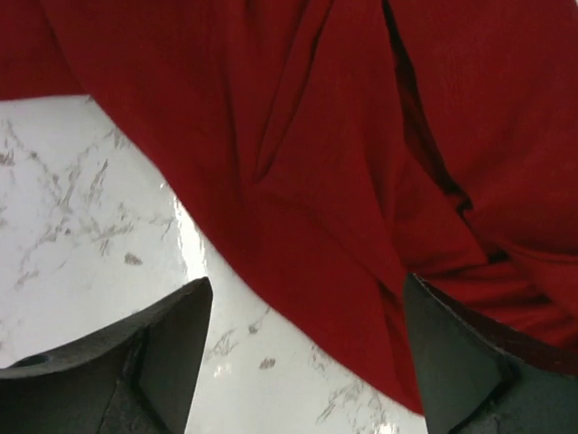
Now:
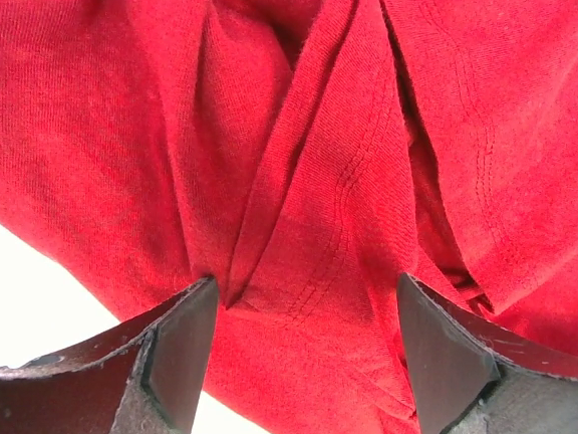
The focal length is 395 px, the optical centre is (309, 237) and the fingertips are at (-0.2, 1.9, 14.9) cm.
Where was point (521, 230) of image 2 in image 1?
[492, 143]
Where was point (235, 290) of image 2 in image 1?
[264, 165]
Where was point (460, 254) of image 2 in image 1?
[443, 162]
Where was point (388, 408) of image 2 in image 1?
[385, 278]
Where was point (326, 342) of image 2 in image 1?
[333, 214]
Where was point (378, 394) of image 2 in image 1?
[377, 263]
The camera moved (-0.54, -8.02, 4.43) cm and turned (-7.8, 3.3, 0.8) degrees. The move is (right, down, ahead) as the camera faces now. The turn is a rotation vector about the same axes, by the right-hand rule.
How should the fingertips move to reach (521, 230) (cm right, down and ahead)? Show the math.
Match in image 1: (492, 143)
Lens distortion: small
Without the rotation = (492, 143) rotated by (7.8, -3.3, -0.8) degrees = (470, 85)
Shift in y = 85 - 230 = -145 px
Pixels from centre = 85 - 237 = -152 px
Depth = (focal length × move down - pixels from centre × move ahead) / shift = (395 × (-8.02) - (-152) × 4.43) / (-145) = (-3167.9 - (-673.36)) / (-145) = -2494.54 / (-145) = 17.2 cm
Right of the camera = (x - centre x) × depth / focal length = (521 - 309) × 17.2 / 395 = 9.2 cm
Down from the camera = (y - centre y) × depth / focal length = (230 - 237) × 17.2 / 395 = -0.3 cm
From the fingertips = (right, down, depth) - fingertips = (9.2, -0.3, 17.2) - (-0.2, 1.9, 14.9) = (9.4, -2.2, 2.3) cm
If I closed now, would that point be between the fingertips? no
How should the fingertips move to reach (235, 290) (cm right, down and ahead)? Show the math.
Match in image 1: (264, 165)
Lens distortion: small
Without the rotation = (264, 165) rotated by (7.8, -3.3, -0.8) degrees = (237, 108)
Shift in y = 108 - 290 = -182 px
Pixels from centre = 108 - 237 = -129 px
Depth = (focal length × move down - pixels from centre × move ahead) / shift = (395 × (-8.02) - (-129) × 4.43) / (-182) = (-3167.9 - (-571.47)) / (-182) = -2596.43 / (-182) = 14.3 cm
Right of the camera = (x - centre x) × depth / focal length = (235 - 309) × 14.3 / 395 = -2.7 cm
Down from the camera = (y - centre y) × depth / focal length = (290 - 237) × 14.3 / 395 = 1.9 cm
From the fingertips = (right, down, depth) - fingertips = (-2.7, 1.9, 14.3) - (-0.2, 1.9, 14.9) = (-2.5, 0.0, -0.6) cm
If I closed now, would that point be between the fingertips? maybe
